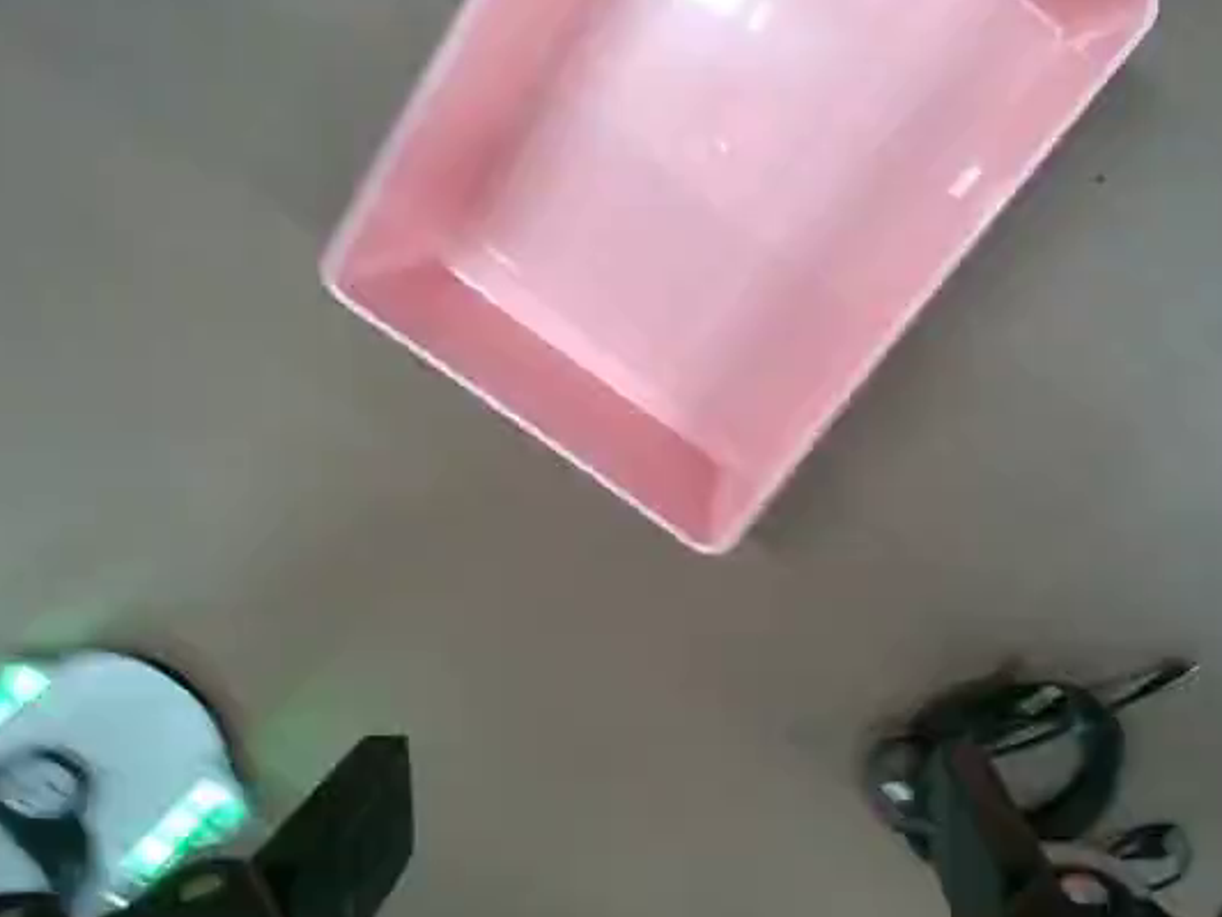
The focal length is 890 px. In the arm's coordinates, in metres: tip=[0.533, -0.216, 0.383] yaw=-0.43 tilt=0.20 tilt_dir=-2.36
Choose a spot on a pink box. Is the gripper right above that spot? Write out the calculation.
Pink box: at (708, 134)
Going straight down, the gripper lands at: (768, 344)
Gap right in the picture ≈ -0.033 m
Gap up in the picture ≈ 0.116 m
Picture right, in the arm's axes = (cos(yaw), sin(yaw)) = (cos(-0.43), sin(-0.43)) = (0.909, -0.417)
Picture up, in the arm's axes = (-sin(yaw), cos(yaw)) = (0.417, 0.909)
Move = gap right × picture right + gap up × picture up = -0.033 × (0.909, -0.417) + 0.116 × (0.417, 0.909) = (0.018, 0.119) m
Goal = tip + move = (0.533, -0.216) + (0.018, 0.119) = (0.551, -0.097) m
Length of the move = √(0.018² + 0.119²) = 0.120 m
Lined up (within 0.02 m)? 0.120 ≥ 0.02, so no
